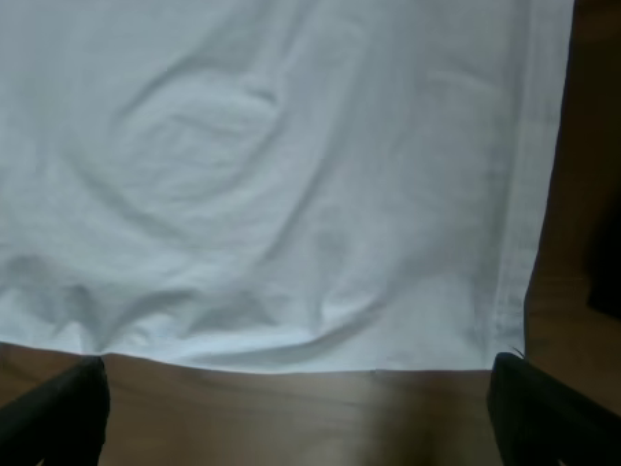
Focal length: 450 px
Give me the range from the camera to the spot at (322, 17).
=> Close to 242 mm.
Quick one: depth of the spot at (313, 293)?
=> 308 mm, roughly.
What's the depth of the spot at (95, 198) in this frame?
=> Roughly 308 mm from the viewpoint.
